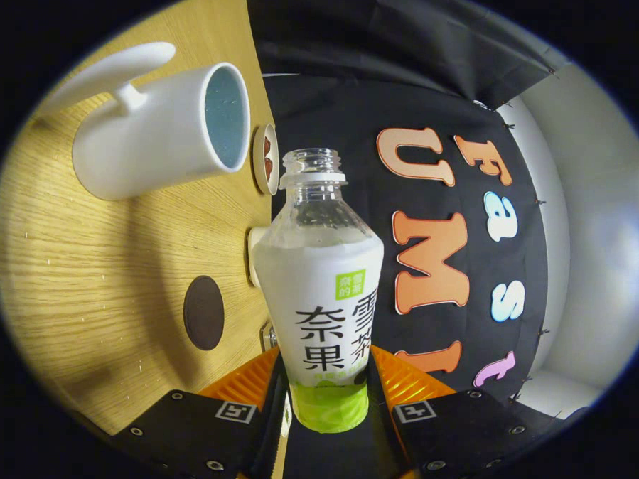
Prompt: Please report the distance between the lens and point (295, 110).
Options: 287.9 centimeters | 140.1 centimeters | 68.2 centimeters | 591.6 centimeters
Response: 68.2 centimeters

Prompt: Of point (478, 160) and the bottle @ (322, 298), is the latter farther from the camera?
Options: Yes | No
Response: No

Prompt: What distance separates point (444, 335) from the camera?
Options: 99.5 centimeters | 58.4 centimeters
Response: 58.4 centimeters

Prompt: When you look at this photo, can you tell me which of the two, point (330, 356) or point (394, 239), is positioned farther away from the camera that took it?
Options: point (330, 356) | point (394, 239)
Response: point (394, 239)

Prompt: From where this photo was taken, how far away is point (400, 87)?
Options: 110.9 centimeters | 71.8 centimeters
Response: 71.8 centimeters

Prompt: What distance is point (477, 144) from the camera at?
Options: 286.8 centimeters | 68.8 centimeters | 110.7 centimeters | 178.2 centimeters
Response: 68.8 centimeters

